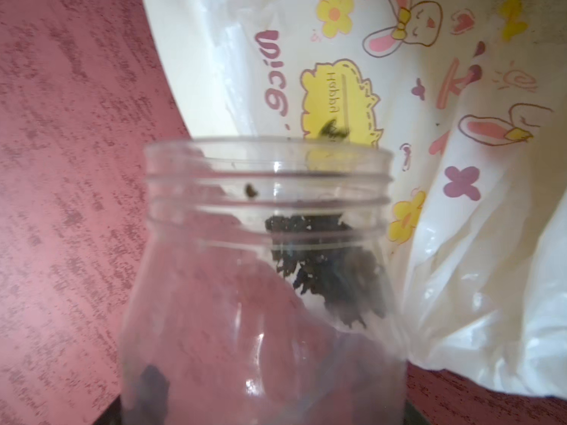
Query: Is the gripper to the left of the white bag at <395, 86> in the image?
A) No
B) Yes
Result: B
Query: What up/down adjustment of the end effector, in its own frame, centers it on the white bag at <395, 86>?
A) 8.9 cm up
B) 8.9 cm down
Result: A
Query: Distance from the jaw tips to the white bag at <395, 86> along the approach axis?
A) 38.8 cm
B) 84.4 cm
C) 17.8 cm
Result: C
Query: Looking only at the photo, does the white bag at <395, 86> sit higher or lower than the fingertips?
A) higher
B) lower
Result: A
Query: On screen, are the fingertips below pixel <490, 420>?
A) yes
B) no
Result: B
